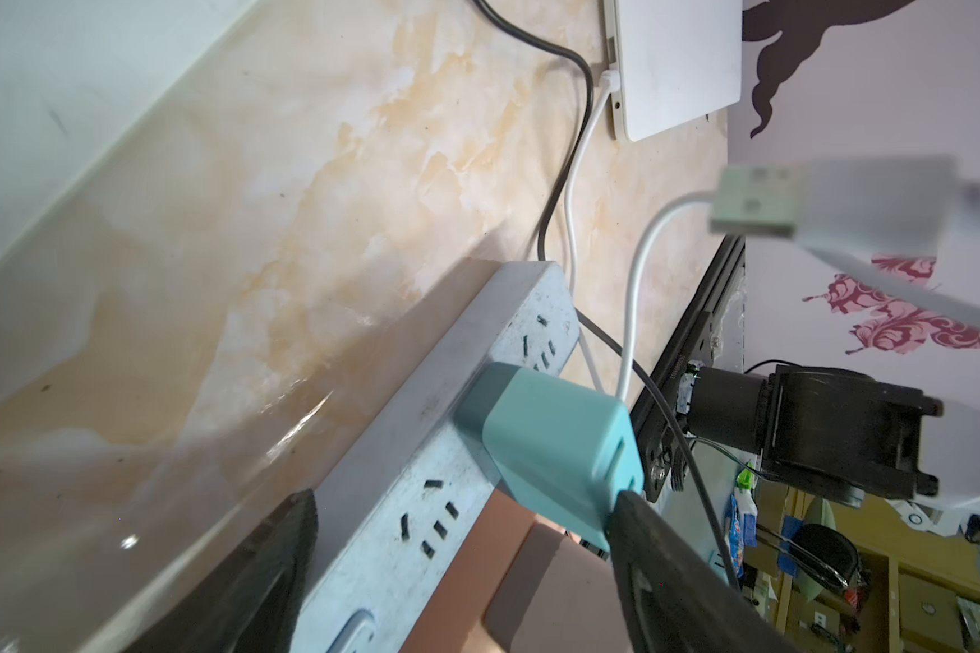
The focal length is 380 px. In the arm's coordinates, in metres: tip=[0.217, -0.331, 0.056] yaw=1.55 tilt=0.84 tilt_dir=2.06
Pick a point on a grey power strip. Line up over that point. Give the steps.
Grey power strip: pixel (426, 447)
Where the gripper would land: (407, 487)
Offset right in the image ≈ 0.007 m
Offset up in the image ≈ 0.009 m
Image right, in the arm's axes = (cos(yaw), sin(yaw)) = (cos(1.55), sin(1.55)) = (0.021, 1.000)
Image up, in the arm's axes = (-sin(yaw), cos(yaw)) = (-1.000, 0.021)
Move = offset right × image right + offset up × image up = 0.007 × (0.021, 1.000) + 0.009 × (-1.000, 0.021) = (-0.009, 0.007) m
Target = tip + move = (0.217, -0.331) + (-0.009, 0.007) = (0.208, -0.324) m
Distance to move = √((-0.009)² + 0.007²) = 0.011 m
Already lined up (within 0.02 m)? 0.011 < 0.02, so yes
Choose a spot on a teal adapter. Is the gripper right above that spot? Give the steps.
Teal adapter: pixel (549, 447)
Where the gripper would land: (407, 487)
Offset right in the image ≈ 0.024 m
Offset up in the image ≈ 0.014 m
Image right, in the arm's axes = (cos(yaw), sin(yaw)) = (cos(1.55), sin(1.55)) = (0.021, 1.000)
Image up, in the arm's axes = (-sin(yaw), cos(yaw)) = (-1.000, 0.021)
Move = offset right × image right + offset up × image up = 0.024 × (0.021, 1.000) + 0.014 × (-1.000, 0.021) = (-0.013, 0.024) m
Target = tip + move = (0.217, -0.331) + (-0.013, 0.024) = (0.204, -0.307) m
Distance to move = √((-0.013)² + 0.024²) = 0.027 m
Lined up (within 0.02 m)? 0.027 ≥ 0.02, so no
